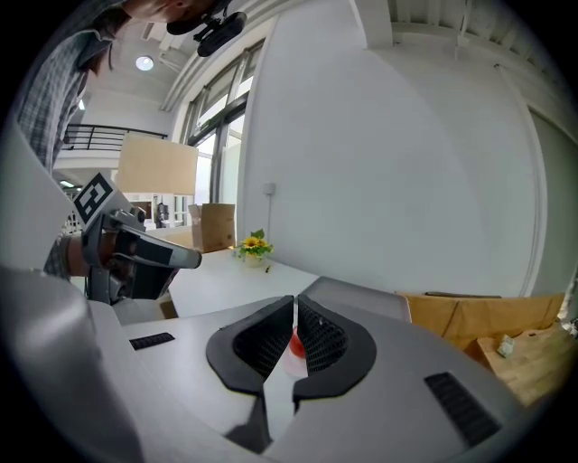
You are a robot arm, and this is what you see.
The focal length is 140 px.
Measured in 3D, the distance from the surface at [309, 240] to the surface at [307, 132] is 0.716 m.
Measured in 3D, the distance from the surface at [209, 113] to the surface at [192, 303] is 3.486 m.
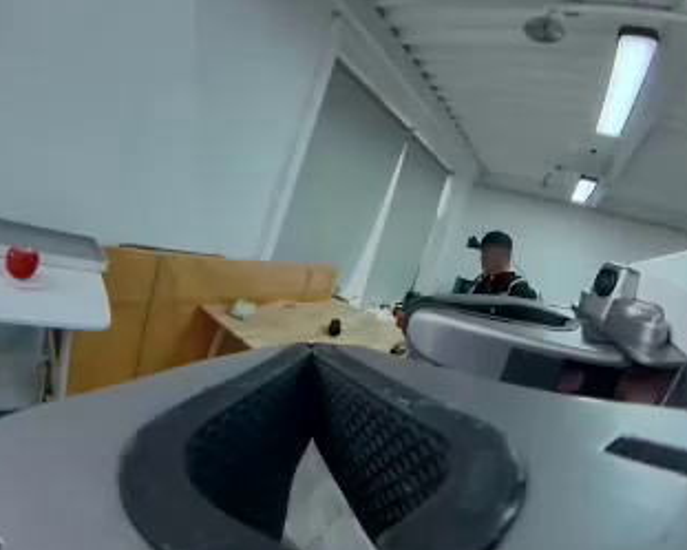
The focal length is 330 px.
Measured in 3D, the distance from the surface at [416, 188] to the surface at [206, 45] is 3.254 m.
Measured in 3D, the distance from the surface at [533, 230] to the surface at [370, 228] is 2.917 m.
